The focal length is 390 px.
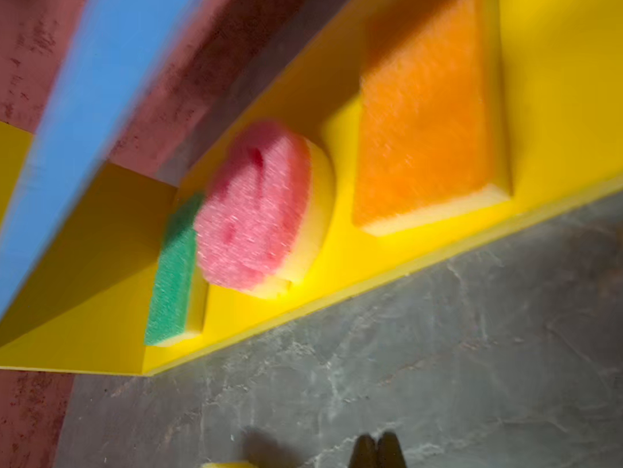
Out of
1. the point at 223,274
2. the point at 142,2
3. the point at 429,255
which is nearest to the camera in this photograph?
the point at 142,2

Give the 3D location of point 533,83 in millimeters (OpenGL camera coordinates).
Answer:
(87, 55, -141)

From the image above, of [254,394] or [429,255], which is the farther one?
[254,394]

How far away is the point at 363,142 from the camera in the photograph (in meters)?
0.185

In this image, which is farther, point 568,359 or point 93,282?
point 93,282

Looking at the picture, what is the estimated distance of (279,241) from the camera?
0.688ft

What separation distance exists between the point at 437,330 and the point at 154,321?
0.856ft

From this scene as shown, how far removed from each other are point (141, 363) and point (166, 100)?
0.318 m

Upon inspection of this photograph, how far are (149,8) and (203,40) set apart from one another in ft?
1.387

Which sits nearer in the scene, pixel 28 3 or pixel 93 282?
pixel 93 282

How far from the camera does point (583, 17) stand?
130mm

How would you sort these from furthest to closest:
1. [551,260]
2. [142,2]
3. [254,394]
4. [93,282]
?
[93,282] > [254,394] > [551,260] > [142,2]

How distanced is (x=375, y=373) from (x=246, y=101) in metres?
0.320

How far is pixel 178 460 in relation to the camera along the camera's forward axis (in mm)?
319

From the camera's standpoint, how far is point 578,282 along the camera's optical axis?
12.0cm

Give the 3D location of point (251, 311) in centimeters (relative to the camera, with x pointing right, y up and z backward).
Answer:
(-3.8, -4.8, -26.6)

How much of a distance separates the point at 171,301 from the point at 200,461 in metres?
0.113

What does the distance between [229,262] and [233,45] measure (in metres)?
0.326

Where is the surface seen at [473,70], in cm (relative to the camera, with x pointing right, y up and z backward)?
(6.3, 6.0, -14.3)

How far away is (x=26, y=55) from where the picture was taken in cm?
49.7

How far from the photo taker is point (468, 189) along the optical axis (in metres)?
0.133

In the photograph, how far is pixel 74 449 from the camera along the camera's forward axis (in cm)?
55.3

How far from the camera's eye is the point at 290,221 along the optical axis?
0.210 m
